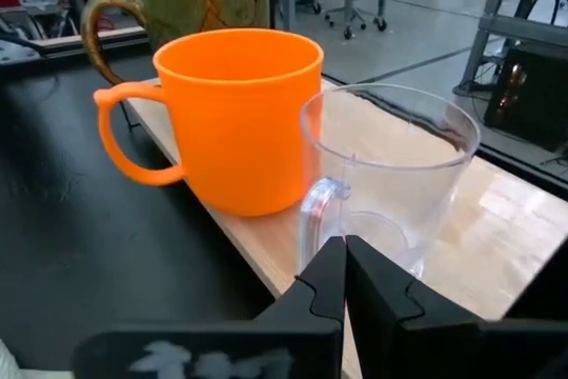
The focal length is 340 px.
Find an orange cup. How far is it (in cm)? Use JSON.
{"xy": [241, 179], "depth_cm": 18.0}
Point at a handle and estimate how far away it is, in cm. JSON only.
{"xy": [164, 177], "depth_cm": 20.0}
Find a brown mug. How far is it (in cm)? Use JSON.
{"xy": [171, 19], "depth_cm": 23.8}
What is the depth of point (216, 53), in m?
0.21
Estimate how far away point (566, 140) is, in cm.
186.1
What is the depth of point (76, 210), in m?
0.28
